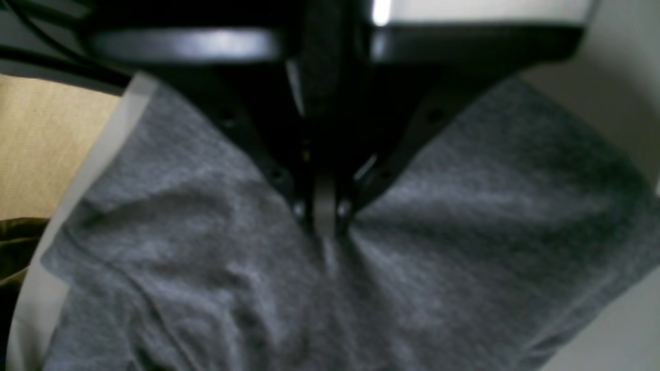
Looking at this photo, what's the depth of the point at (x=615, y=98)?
That's 10.3 cm.
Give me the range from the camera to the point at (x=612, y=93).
It's about 10.3 cm away.
